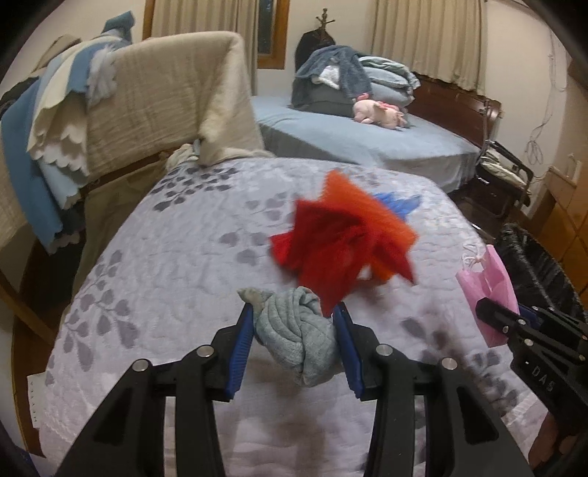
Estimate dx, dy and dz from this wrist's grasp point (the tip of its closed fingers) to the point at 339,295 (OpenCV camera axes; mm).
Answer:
(38, 3, 51)

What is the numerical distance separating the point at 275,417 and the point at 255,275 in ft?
0.433

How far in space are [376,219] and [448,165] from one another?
4.262 ft

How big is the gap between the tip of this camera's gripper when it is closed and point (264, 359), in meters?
0.059

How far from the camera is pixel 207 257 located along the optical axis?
22.7 cm

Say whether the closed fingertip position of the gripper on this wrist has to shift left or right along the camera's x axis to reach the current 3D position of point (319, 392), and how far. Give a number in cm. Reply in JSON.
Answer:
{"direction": "right", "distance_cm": 1.9}

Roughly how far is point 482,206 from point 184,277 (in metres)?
2.281

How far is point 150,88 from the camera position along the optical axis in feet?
0.940

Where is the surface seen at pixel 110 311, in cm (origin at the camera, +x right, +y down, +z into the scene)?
(-18.1, 6.1, 16.1)

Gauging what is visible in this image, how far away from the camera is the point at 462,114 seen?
1472mm

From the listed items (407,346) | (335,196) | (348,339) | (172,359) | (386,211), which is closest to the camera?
(348,339)

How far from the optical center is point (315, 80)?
109.4 cm

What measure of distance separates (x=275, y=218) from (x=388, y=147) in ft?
2.163

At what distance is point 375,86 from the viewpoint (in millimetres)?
1075

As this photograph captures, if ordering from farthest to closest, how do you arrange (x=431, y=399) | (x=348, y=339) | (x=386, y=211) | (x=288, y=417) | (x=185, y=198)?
(x=185, y=198)
(x=386, y=211)
(x=288, y=417)
(x=348, y=339)
(x=431, y=399)

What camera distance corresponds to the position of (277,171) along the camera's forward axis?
1.262ft

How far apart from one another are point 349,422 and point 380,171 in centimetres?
43.7

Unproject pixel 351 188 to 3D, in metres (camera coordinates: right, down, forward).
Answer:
(0.061, -0.067, 0.230)

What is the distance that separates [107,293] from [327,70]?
149.9 centimetres

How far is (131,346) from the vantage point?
144 mm

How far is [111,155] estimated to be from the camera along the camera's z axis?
1.053ft

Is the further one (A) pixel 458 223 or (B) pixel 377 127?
(B) pixel 377 127

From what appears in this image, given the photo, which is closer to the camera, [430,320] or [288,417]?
[288,417]

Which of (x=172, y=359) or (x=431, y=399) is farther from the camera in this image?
(x=172, y=359)

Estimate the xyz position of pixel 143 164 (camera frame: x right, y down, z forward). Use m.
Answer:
(-1.311, -0.745, 1.528)

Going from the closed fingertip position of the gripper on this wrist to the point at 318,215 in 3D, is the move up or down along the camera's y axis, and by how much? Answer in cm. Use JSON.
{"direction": "up", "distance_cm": 6.3}

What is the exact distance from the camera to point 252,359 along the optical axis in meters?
0.155
